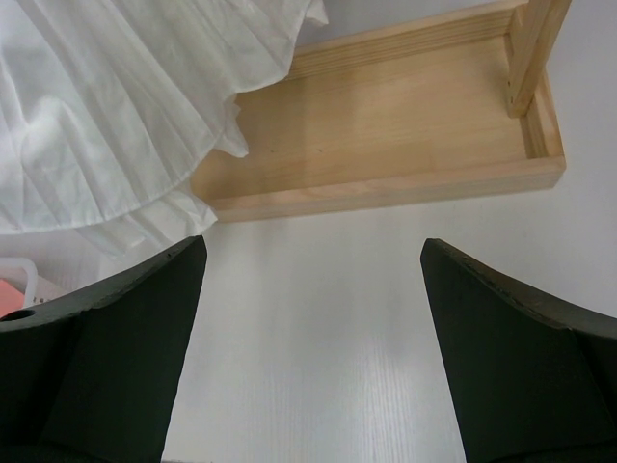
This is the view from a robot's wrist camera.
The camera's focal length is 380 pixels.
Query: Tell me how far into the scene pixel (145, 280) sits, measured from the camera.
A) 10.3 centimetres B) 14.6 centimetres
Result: A) 10.3 centimetres
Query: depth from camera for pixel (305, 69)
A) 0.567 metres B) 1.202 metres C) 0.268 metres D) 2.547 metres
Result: A) 0.567 metres
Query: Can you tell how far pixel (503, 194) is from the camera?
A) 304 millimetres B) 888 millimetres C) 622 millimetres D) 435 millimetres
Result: D) 435 millimetres
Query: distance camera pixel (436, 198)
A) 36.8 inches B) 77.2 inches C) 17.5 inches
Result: C) 17.5 inches
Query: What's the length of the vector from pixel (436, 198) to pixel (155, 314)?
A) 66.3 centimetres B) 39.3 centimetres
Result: B) 39.3 centimetres
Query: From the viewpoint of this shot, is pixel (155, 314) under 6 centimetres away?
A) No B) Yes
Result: A) No
